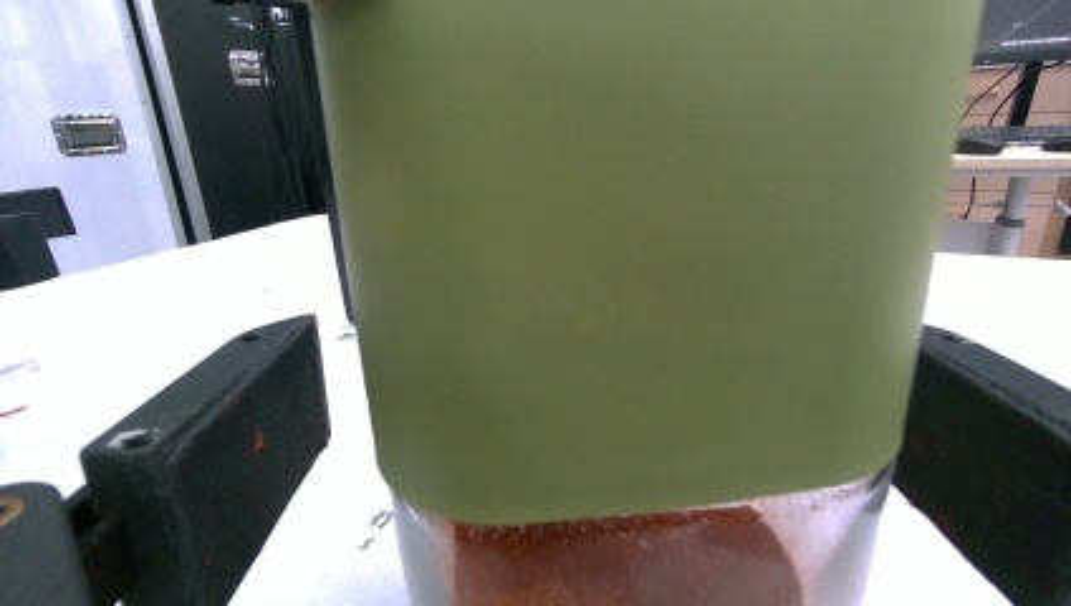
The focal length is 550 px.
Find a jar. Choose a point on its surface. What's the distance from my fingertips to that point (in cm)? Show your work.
Where the fingertips would meet: at (578, 344), depth ≈ 11.2 cm
Jar: at (632, 253), depth ≈ 4.4 cm
Forward = object depth − fingertip depth = 4.4 − 11.2 = -6.8 cm
Right of the fingertips ≈ -0.1 cm
Down from the fingertips ≈ -1.2 cm
Straight-line distance = √(forward² + right² + down²) = √((-6.8)² + (-0.1)² + (-1.2)²) = 6.9 cm
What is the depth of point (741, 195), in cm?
4.3
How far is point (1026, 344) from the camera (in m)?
0.243
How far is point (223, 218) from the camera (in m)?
1.788
